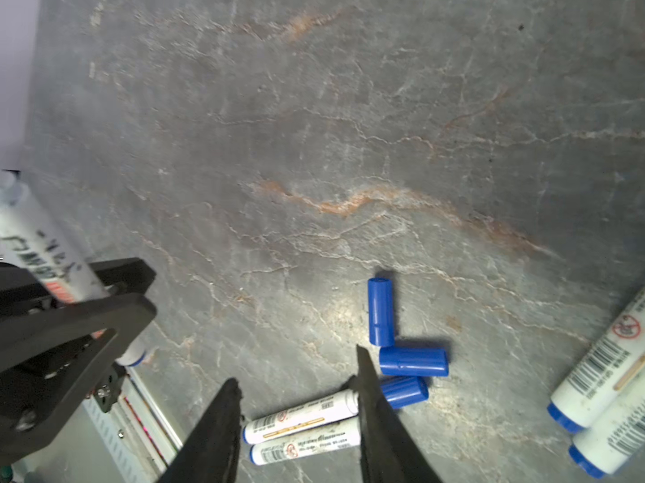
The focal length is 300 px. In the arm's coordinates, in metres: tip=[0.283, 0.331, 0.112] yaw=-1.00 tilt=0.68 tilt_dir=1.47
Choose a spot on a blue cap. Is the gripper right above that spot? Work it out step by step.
Blue cap: pixel (381, 306)
Spot straight below the gripper: (378, 310)
Gap right in the picture: about 0.001 m
Gap up in the picture: about 0.002 m
Picture right, in the arm's axes = (cos(yaw), sin(yaw)) = (cos(-1.00), sin(-1.00)) = (0.540, -0.841)
Picture up, in the arm's axes = (-sin(yaw), cos(yaw)) = (0.841, 0.540)
Move = gap right * picture right + gap up * picture up = 0.001 * (0.540, -0.841) + 0.002 * (0.841, 0.540) = (0.002, 0.000) m
Goal = tip + move = (0.283, 0.331) + (0.002, 0.000) = (0.285, 0.331) m
Length of the move = sqrt(0.002^2 + 0.000^2) = 0.002 m
Lined up (within 0.02 m)? 0.002 < 0.02, so yes
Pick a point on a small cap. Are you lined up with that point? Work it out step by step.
Small cap: pixel (590, 469)
Spot straight below the gripper: (378, 310)
Gap right in the picture: about 0.089 m
Gap up in the picture: about -0.049 m
Picture right, in the arm's axes = (cos(yaw), sin(yaw)) = (cos(-1.00), sin(-1.00)) = (0.540, -0.841)
Picture up, in the arm's axes = (-sin(yaw), cos(yaw)) = (0.841, 0.540)
Move = gap right * picture right + gap up * picture up = 0.089 * (0.540, -0.841) + (-0.049) * (0.841, 0.540) = (0.007, -0.101) m
Goal = tip + move = (0.283, 0.331) + (0.007, -0.101) = (0.290, 0.230) m
Length of the move = sqrt(0.007^2 + (-0.101)^2) = 0.101 m
Lined up (within 0.02 m)? 0.101 >= 0.02, so no
